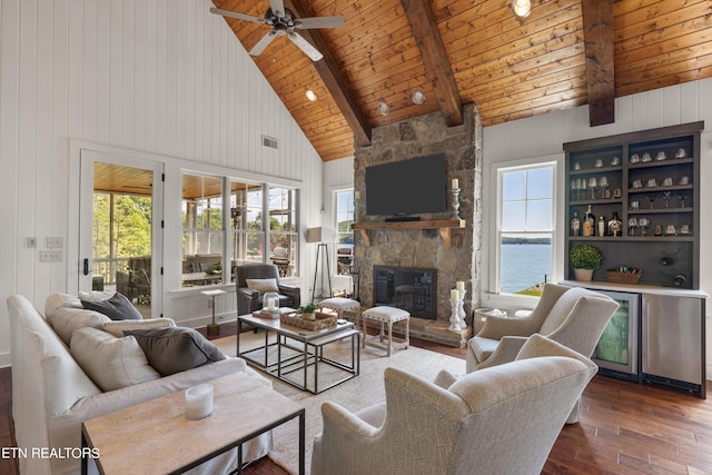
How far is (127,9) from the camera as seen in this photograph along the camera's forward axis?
4.22 metres

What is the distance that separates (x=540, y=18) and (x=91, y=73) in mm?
4989

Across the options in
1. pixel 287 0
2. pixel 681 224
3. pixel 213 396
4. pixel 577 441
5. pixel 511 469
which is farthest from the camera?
pixel 287 0

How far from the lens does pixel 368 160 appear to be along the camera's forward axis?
5.58 metres

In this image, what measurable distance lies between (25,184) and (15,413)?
2.48 metres

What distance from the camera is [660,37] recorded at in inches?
125

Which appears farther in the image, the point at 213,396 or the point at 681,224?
the point at 681,224

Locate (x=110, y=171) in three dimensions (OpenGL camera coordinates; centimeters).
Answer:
(-304, 81, -416)

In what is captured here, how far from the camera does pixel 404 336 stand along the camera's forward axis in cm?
463

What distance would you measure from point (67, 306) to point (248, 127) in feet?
12.9

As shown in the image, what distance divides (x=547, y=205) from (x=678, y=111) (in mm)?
1460

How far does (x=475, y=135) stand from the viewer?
4.46 meters

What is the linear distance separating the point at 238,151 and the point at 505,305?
460 cm

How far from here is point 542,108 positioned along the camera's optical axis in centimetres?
413

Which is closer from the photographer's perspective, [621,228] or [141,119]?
[621,228]

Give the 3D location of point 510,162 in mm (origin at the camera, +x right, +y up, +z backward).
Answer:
(2023, 979, -4410)

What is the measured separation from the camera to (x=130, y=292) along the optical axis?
4363 millimetres

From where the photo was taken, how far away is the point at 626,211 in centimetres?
355

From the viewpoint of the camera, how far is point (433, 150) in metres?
4.84

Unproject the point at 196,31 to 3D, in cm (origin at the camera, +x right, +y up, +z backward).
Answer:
(-233, 300, -489)

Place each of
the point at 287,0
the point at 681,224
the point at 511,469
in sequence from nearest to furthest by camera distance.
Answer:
the point at 511,469 < the point at 681,224 < the point at 287,0

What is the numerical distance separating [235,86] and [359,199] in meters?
2.69
